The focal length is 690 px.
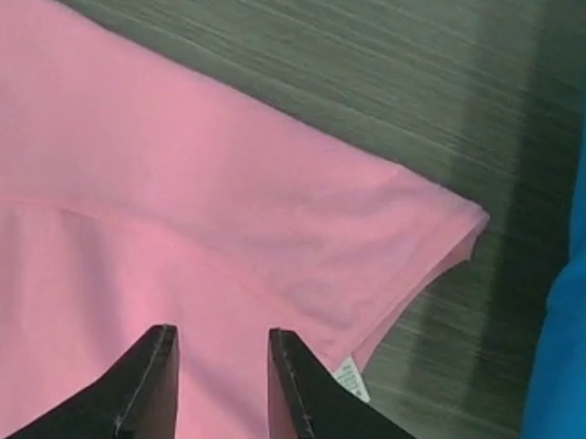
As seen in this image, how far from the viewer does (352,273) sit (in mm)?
340

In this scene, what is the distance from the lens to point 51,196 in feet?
1.053

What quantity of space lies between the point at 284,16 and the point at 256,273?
131mm

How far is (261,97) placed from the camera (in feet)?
1.145

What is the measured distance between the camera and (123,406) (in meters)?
0.093

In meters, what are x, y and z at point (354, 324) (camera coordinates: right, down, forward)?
(0.030, 0.052, 0.339)

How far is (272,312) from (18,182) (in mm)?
138

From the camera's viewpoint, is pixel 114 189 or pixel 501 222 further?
pixel 501 222

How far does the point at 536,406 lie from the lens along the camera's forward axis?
10.78 inches

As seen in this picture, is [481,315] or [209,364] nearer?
[209,364]

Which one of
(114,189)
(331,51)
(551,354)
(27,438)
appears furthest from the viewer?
(331,51)

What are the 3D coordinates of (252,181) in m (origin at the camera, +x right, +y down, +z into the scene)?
(-0.020, -0.019, 0.339)

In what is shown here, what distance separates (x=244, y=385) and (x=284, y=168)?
10.9cm

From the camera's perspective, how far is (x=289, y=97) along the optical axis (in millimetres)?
351

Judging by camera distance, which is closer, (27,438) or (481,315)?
(27,438)

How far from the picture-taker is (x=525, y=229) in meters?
0.372

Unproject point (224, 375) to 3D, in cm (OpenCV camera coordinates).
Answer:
(-3.4, 7.7, 33.2)

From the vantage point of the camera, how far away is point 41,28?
32.5cm

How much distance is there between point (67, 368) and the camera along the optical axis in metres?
0.316

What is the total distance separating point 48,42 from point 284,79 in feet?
0.384

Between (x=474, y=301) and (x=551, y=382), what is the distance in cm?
9.7

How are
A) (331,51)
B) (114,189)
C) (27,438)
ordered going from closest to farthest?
(27,438) < (114,189) < (331,51)

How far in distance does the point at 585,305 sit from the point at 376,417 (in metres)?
0.198
